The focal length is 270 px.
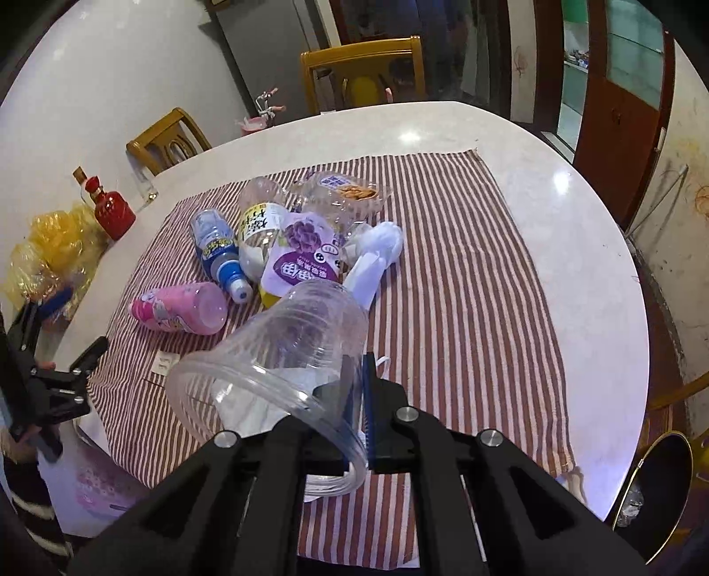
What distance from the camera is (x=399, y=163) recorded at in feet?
1.265

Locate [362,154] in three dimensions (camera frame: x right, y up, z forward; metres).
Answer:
(0.006, 0.237, 0.423)

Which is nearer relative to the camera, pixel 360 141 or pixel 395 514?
pixel 395 514

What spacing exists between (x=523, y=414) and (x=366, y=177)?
0.353m

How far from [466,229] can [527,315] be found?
0.120 meters

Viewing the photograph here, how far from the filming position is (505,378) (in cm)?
18.7

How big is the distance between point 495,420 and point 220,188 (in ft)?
1.918

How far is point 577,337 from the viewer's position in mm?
187

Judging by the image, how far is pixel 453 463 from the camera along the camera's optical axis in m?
0.058

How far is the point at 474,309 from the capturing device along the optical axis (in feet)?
0.746

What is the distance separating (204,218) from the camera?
1.017 ft

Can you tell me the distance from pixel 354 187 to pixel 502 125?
0.410 m

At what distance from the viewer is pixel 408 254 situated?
276 millimetres

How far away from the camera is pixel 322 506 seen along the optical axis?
0.513ft

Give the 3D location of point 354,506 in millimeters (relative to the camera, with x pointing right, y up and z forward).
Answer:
(-3, -156, 154)

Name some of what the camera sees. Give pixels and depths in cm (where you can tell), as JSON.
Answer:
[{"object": "yellow plastic bag", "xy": [48, 253]}, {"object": "blue bottle", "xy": [219, 253], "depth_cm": 27.2}, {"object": "striped cloth", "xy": [465, 275], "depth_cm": 24.7}, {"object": "yellow-capped clear bottle", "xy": [259, 230]}, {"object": "purple pouch", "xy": [305, 257], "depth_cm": 23.2}, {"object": "round white table", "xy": [576, 248], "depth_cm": 23.8}]

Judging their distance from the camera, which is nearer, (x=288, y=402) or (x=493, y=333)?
(x=288, y=402)

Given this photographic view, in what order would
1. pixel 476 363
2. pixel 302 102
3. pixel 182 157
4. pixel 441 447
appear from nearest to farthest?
pixel 441 447 → pixel 476 363 → pixel 182 157 → pixel 302 102
